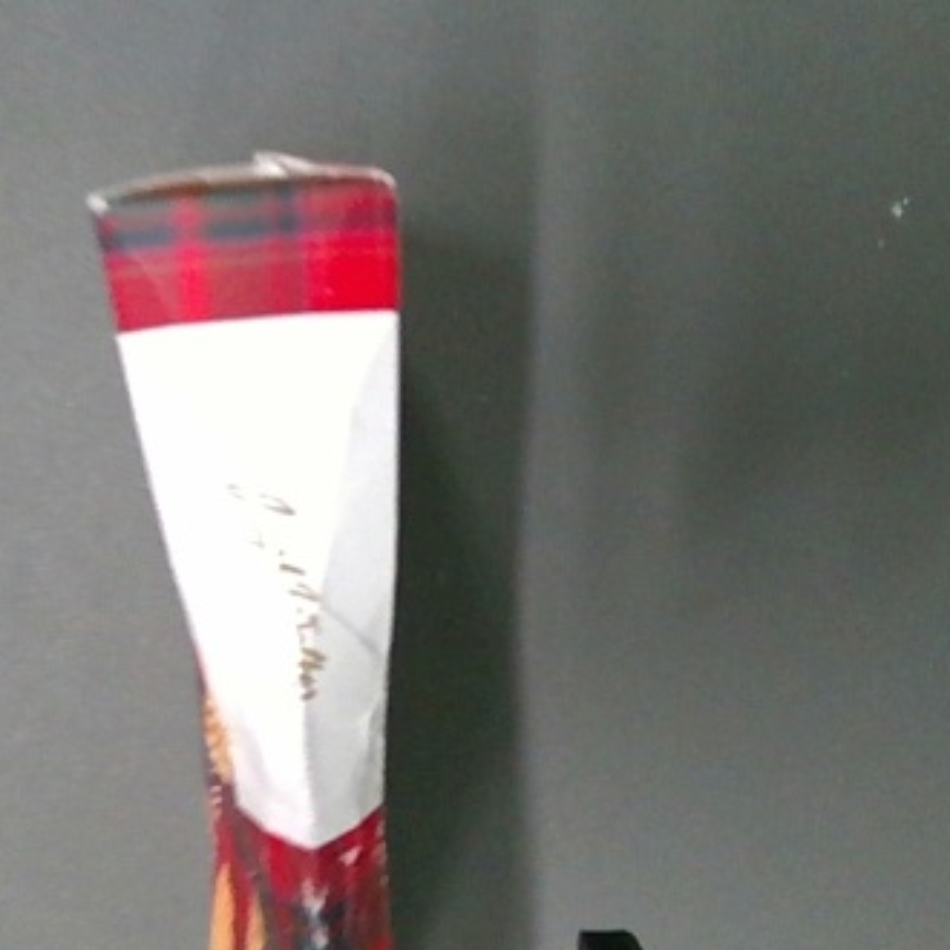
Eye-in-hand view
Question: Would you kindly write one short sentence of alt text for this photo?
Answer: A red tartan package with a white panel and cursive writing sits against a plain dark grey surface.

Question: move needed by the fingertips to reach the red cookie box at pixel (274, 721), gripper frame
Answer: The red cookie box at pixel (274, 721) is 0.4 centimeters right, 3.3 centimeters up and 0.5 centimeters forward.

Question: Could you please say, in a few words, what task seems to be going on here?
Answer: Possibly approaching a package to grasp

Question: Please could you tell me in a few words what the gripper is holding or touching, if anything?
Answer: Nothing that can be seen

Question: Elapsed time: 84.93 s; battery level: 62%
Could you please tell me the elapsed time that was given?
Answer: The elapsed time given is 84.93 s.

